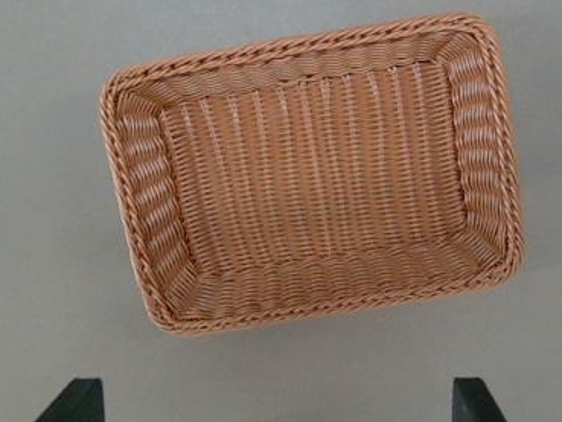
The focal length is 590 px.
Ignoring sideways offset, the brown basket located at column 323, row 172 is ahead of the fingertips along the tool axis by 40.3cm.
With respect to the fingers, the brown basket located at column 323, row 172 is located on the right.
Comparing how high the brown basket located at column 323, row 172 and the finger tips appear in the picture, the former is higher.
